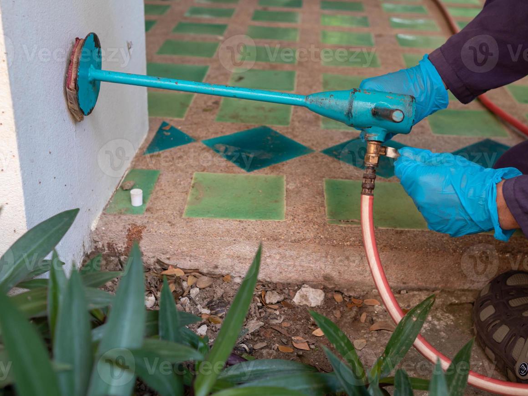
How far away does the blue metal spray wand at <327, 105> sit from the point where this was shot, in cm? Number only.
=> 119
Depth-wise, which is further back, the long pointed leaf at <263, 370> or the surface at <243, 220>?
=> surface at <243, 220>
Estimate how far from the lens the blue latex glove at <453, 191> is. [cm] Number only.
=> 119
